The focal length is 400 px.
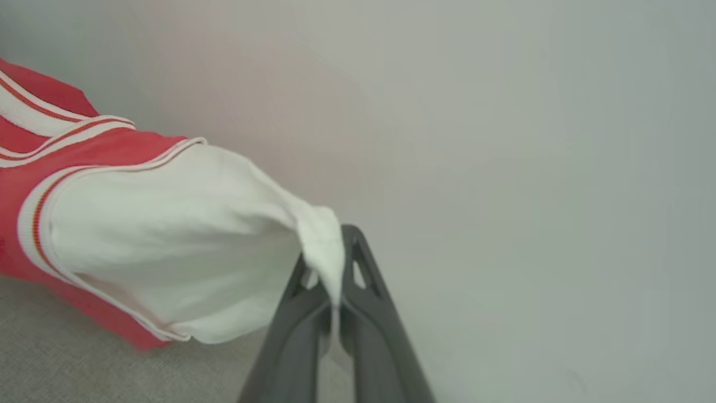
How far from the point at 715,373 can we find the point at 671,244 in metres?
0.14

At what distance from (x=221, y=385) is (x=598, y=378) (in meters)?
0.36

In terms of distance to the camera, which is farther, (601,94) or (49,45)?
(49,45)

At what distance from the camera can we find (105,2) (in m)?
0.38

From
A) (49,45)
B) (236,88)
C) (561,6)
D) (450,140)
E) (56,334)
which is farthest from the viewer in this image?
(49,45)

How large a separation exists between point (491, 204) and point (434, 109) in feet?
0.31

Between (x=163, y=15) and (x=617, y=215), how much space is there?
0.42 meters

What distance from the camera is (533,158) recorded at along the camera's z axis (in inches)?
12.28

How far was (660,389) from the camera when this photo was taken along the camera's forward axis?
375 mm

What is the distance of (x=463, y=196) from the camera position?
0.35 m

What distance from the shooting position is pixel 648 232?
1.016 feet

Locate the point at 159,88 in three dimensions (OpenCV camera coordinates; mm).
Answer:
(-209, -119, 405)

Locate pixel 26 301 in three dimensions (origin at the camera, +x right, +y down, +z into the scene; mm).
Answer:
(-211, 63, 230)

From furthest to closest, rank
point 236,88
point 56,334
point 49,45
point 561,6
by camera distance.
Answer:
point 49,45
point 236,88
point 561,6
point 56,334

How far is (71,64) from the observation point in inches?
16.94

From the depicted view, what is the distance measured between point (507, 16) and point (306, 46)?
0.15m

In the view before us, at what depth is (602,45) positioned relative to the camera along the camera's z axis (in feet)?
0.86

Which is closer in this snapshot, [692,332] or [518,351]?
[692,332]

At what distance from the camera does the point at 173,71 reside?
15.27 inches

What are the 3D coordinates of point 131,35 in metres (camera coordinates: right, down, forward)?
(-0.227, -0.167, 0.383)

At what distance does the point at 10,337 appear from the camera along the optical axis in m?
0.21

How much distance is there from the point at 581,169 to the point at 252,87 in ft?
0.93

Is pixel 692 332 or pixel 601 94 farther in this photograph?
pixel 692 332
